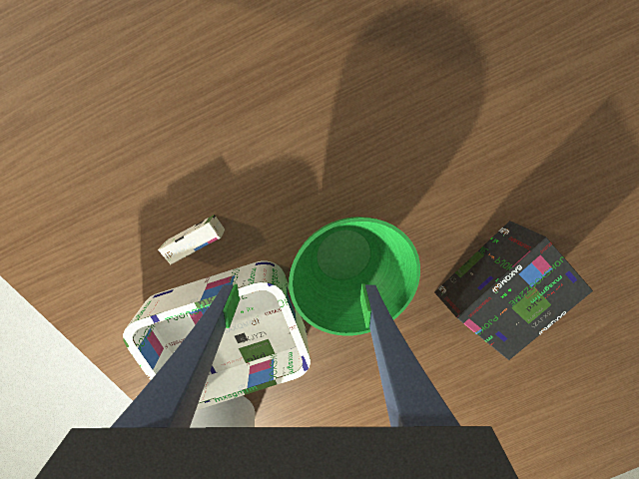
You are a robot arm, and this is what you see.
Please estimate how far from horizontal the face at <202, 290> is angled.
90 degrees

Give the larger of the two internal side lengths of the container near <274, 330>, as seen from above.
13 centimetres

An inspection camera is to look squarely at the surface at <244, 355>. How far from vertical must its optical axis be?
0 degrees

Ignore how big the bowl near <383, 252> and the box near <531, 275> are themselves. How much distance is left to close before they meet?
6 centimetres

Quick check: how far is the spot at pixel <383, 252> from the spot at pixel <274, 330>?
14 centimetres

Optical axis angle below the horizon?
67 degrees

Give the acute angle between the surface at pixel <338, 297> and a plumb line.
31 degrees

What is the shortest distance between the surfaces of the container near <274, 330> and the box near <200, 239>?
3 centimetres

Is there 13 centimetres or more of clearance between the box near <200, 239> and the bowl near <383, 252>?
no

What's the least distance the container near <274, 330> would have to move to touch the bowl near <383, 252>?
1 centimetre

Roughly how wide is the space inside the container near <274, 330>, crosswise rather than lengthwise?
10 centimetres

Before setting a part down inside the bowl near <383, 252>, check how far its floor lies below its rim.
5 centimetres

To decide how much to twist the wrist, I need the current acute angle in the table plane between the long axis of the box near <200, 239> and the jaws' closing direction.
27 degrees

